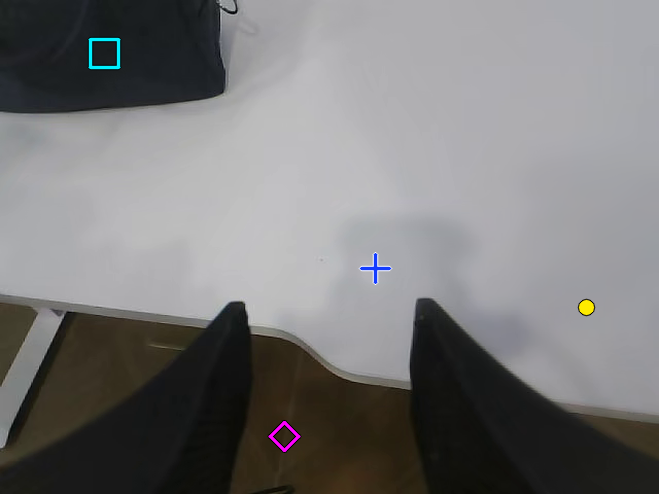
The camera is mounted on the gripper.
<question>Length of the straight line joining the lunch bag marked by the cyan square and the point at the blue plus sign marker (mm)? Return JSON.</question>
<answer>{"result_mm": 297}</answer>
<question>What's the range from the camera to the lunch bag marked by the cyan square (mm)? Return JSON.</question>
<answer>{"result_mm": 439}</answer>
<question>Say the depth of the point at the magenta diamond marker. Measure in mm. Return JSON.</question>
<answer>{"result_mm": 1075}</answer>
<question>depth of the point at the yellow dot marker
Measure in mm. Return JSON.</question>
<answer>{"result_mm": 366}</answer>
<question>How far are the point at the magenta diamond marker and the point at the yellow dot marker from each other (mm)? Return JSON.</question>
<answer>{"result_mm": 855}</answer>
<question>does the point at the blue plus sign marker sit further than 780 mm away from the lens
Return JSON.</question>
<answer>{"result": false}</answer>
